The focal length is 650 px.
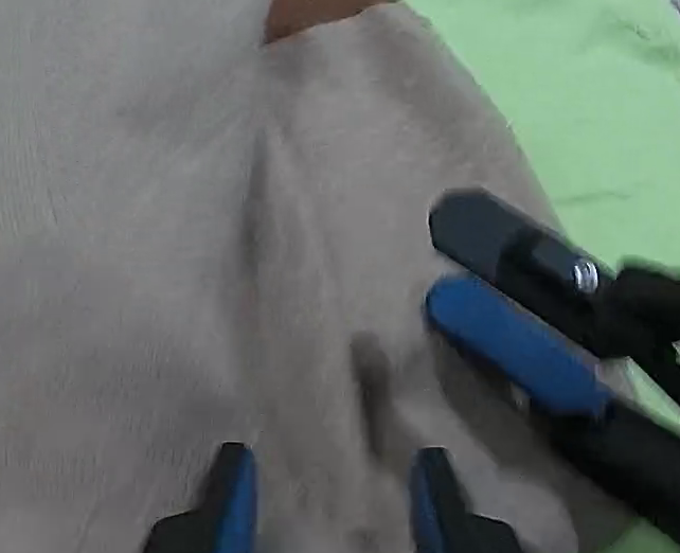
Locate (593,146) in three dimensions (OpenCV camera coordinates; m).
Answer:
(0.159, -0.082, 0.383)

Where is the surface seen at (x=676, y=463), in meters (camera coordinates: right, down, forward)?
(0.077, 0.043, 0.132)

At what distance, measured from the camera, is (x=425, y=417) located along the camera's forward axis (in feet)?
0.532

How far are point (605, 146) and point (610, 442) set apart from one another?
29.7 centimetres

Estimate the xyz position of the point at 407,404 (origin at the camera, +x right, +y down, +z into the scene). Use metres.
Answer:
(0.017, 0.032, 0.164)

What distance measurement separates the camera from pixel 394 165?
0.683 feet

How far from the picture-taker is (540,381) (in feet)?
0.503

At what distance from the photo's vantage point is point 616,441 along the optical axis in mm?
141

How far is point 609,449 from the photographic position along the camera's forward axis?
14.1cm

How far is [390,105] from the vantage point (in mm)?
223

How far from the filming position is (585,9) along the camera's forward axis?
0.479 metres

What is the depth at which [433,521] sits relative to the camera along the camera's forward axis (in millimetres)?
98

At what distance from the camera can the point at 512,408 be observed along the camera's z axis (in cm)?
16.4
